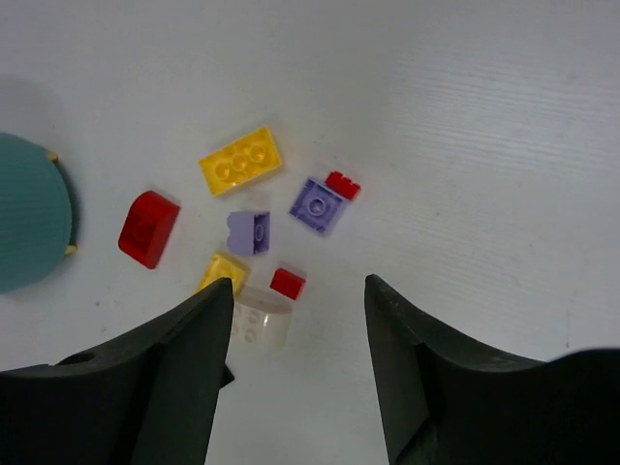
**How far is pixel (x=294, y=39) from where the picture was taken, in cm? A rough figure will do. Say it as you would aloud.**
twenty-eight centimetres

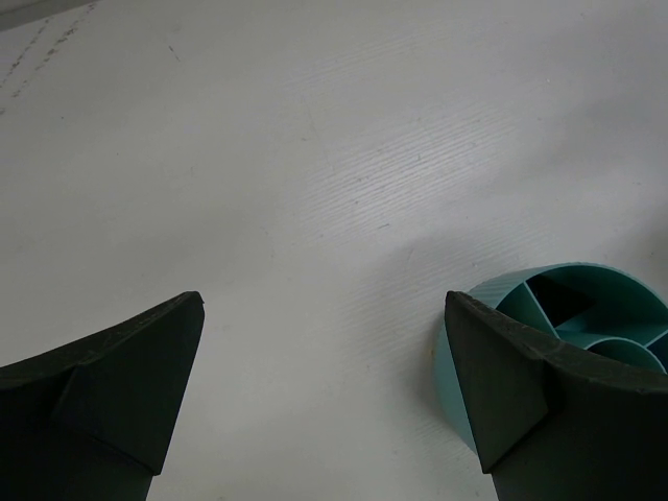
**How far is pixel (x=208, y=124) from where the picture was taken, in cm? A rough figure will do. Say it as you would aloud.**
thirty-four centimetres

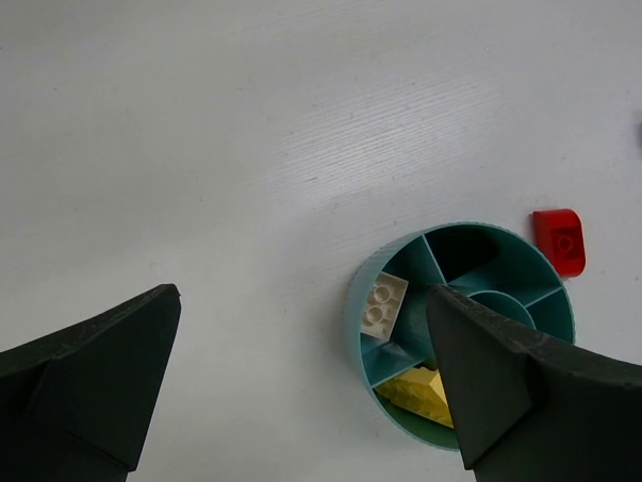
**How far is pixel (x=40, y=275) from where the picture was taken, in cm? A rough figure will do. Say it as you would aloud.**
thirty-three centimetres

